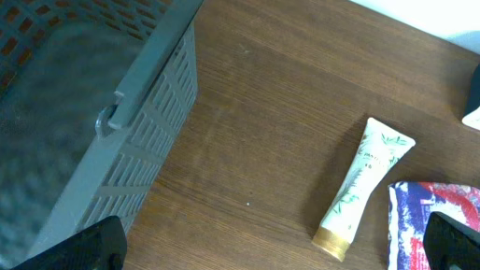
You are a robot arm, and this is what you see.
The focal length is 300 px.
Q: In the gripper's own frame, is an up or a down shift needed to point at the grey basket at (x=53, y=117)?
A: down
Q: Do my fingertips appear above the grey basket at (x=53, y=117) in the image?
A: no
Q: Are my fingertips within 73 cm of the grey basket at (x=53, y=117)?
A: yes
